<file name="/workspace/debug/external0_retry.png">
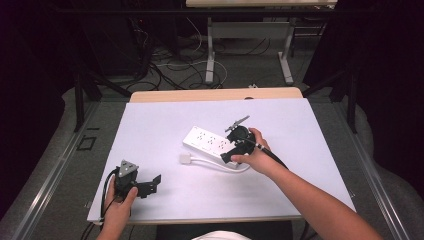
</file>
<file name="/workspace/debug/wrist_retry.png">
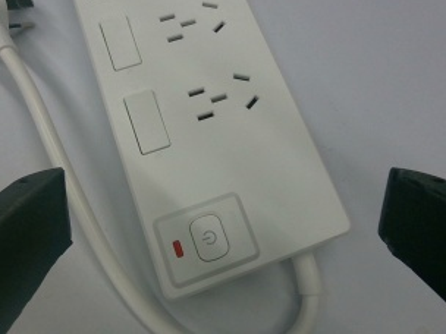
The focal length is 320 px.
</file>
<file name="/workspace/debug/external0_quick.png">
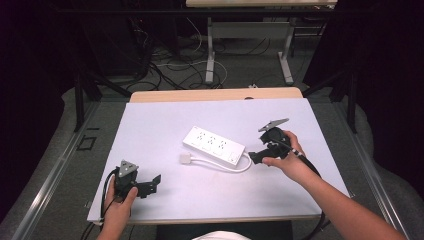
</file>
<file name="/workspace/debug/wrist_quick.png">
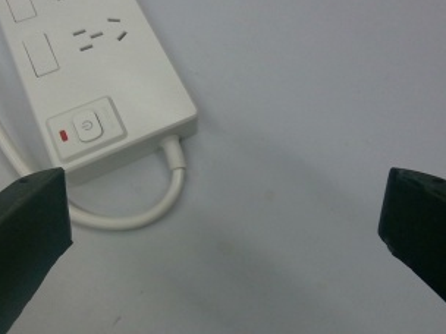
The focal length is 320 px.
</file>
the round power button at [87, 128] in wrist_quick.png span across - 0.5 inches.
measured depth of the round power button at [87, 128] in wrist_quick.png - 6.8 inches.
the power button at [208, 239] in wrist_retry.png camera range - 5.1 inches.
